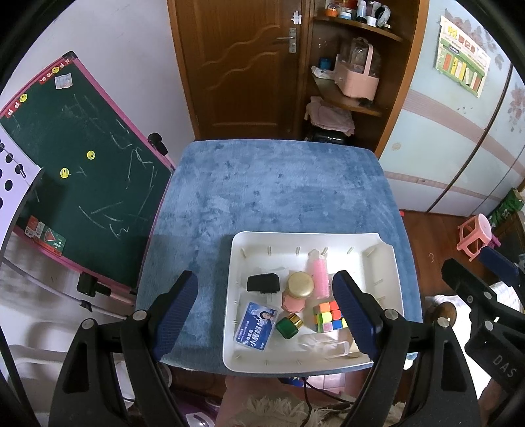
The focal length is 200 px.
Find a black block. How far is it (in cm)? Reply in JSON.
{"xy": [263, 283], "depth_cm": 35.3}
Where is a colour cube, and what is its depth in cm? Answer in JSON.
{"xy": [329, 316], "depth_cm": 30.3}
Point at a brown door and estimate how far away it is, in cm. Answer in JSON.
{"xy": [236, 65], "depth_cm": 106.7}
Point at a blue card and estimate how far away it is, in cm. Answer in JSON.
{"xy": [256, 325], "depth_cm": 31.1}
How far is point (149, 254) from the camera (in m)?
0.423
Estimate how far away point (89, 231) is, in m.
0.387
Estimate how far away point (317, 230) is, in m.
0.456
